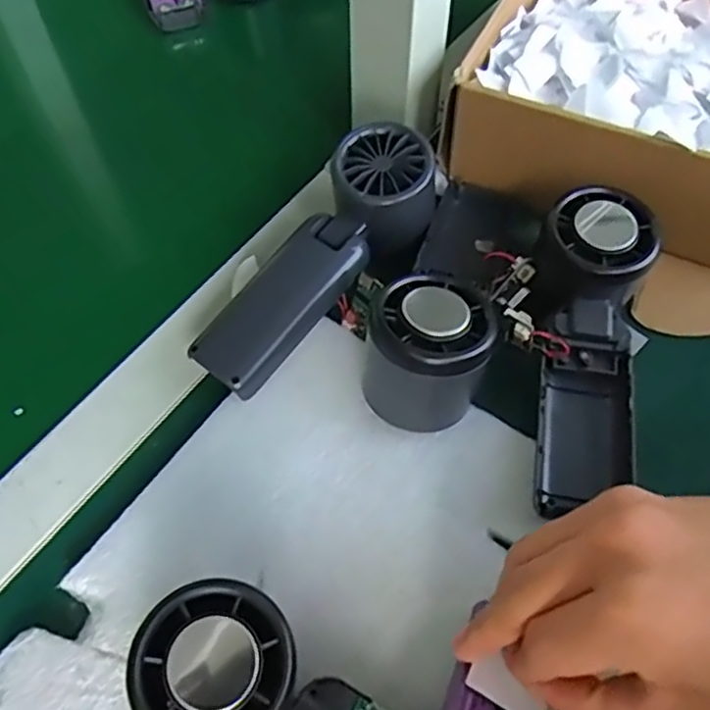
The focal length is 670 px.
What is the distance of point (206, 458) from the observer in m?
0.318

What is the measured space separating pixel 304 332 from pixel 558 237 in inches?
5.25

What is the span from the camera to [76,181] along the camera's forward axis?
772 mm

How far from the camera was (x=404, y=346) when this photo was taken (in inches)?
11.16

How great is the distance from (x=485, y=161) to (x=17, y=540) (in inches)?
12.43

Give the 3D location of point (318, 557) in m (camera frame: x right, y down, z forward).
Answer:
(-0.016, 0.089, 0.297)

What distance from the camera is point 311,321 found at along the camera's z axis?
34.2 cm

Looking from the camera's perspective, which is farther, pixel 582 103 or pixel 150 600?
pixel 582 103

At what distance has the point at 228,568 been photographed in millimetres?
292

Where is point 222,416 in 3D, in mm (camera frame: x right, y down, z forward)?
(-65, 30, 329)

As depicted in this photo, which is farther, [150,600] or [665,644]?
[150,600]

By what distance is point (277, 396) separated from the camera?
334 mm

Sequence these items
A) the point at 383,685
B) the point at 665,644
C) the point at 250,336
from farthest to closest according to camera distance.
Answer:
1. the point at 250,336
2. the point at 383,685
3. the point at 665,644

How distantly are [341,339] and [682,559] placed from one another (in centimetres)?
19.9

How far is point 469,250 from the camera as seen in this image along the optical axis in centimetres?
38.1

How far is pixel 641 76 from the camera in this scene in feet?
1.230

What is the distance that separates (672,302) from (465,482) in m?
0.175

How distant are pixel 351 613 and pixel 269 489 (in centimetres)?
6.6

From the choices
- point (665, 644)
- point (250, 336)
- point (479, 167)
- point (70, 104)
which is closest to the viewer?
point (665, 644)

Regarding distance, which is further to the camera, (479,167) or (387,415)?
(479,167)

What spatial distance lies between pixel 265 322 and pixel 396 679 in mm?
173

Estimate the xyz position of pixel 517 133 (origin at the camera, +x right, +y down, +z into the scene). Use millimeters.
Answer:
(88, -120, 366)

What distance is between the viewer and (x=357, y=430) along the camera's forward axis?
0.324 metres
